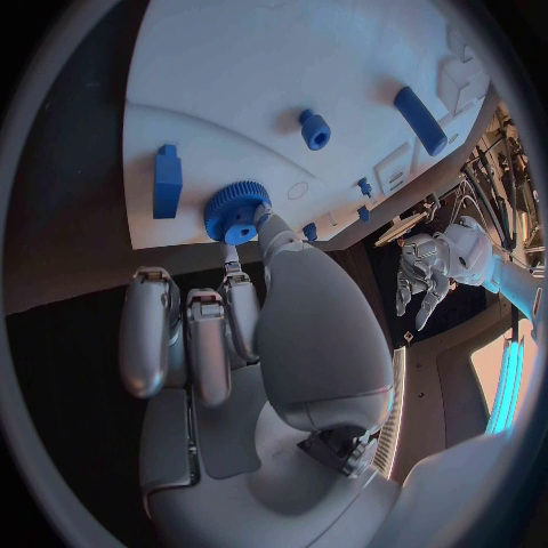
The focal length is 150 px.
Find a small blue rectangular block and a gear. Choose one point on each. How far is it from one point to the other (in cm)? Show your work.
Small blue rectangular block: pixel (168, 180), depth ≈ 5.3 cm
Gear: pixel (238, 212), depth ≈ 11.0 cm
Gap in the image plane ≈ 2.0 cm
Depth gap = 11.0 - 5.3 = 5.7 cm
Total distance = sqrt(gap in the image plane^2 + depth gap^2) = sqrt(2.0^2 + 5.7^2) = 6.0 cm
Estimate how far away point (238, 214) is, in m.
0.110
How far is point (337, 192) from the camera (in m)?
0.174
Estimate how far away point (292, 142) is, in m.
0.075
